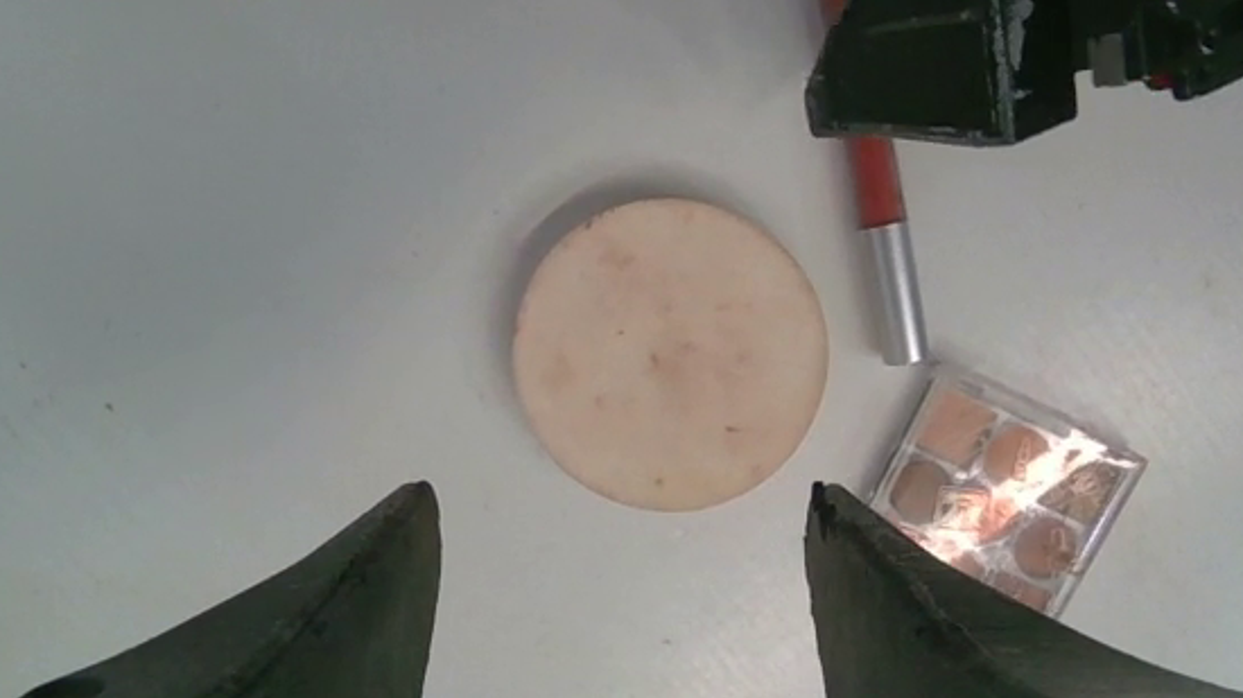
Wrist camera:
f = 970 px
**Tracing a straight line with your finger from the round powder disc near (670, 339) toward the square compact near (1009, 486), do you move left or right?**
right

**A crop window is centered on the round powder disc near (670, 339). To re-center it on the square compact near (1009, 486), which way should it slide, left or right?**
right

